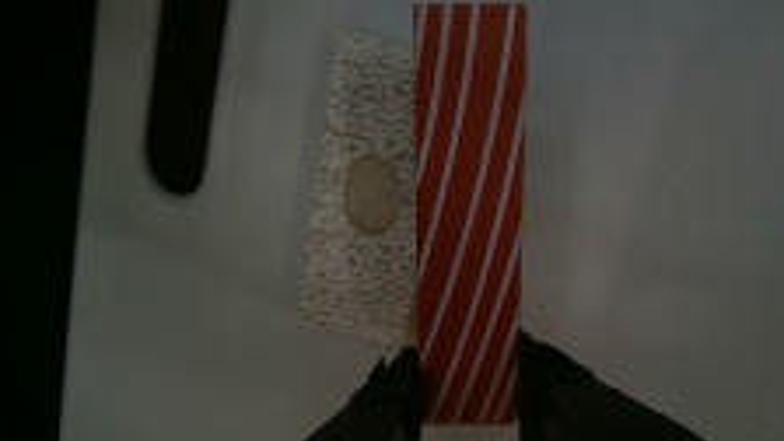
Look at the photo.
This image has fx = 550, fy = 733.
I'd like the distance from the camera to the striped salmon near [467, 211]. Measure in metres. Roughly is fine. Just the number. 0.13
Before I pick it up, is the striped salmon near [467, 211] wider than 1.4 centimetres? yes
